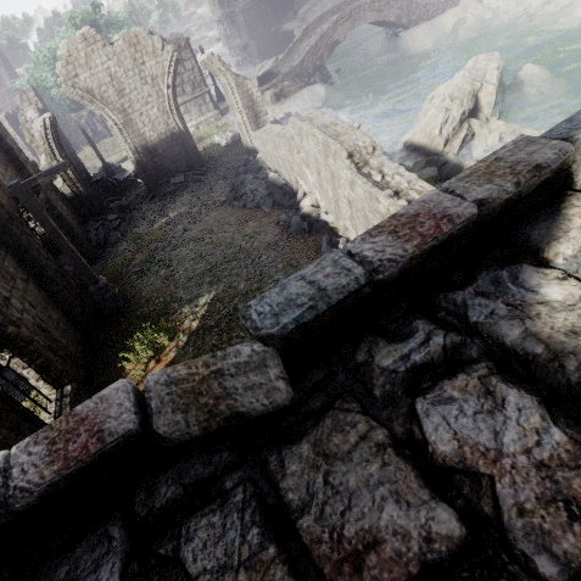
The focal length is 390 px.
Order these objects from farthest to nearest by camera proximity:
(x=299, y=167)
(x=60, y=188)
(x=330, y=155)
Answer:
(x=60, y=188) > (x=299, y=167) > (x=330, y=155)

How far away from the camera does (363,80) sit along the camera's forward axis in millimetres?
33068

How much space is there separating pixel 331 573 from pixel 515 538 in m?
0.52

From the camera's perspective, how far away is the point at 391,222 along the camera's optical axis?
186 cm

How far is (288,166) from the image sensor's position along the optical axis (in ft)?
48.3

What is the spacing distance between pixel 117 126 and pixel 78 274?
8.41 m

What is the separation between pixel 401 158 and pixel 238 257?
952 cm

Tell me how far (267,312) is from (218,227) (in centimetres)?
1351

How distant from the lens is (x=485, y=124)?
1639 centimetres

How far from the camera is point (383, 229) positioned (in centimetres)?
184

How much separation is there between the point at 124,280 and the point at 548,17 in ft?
101

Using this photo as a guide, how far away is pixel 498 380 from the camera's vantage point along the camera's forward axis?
1466 mm

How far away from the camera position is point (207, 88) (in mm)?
28505

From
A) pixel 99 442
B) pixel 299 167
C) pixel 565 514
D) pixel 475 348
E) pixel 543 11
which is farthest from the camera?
pixel 543 11

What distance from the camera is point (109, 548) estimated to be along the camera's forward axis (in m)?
1.39

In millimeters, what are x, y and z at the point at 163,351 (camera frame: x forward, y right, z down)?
(10029, -3370, 1606)

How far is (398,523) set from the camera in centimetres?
123

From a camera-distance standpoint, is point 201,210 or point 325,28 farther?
point 325,28

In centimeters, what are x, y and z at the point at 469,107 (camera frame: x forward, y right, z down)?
(1635, 709, -734)

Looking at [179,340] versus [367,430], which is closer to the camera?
[367,430]

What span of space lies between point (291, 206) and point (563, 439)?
13.6 meters

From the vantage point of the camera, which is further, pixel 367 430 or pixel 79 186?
pixel 79 186

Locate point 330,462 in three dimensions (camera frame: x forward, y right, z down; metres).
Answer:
(1.41, 0.14, 0.61)
